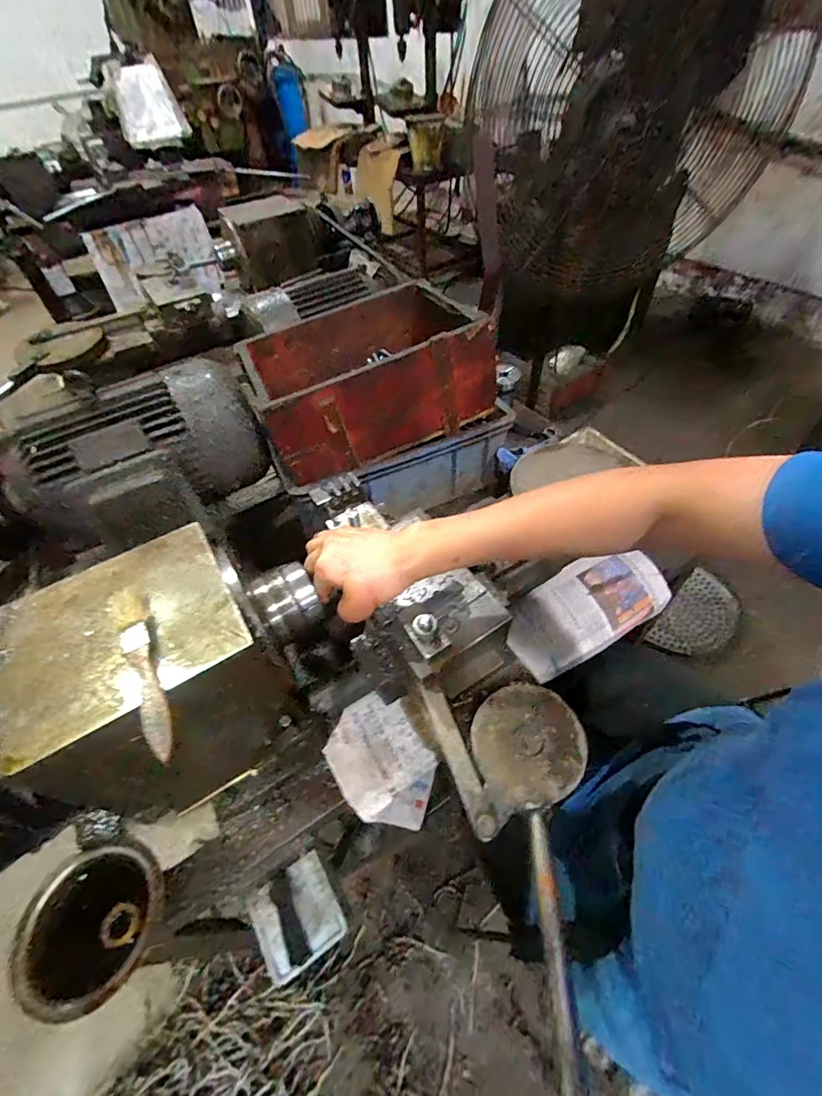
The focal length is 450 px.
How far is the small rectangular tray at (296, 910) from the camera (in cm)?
51.1
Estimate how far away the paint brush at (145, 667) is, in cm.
32.9
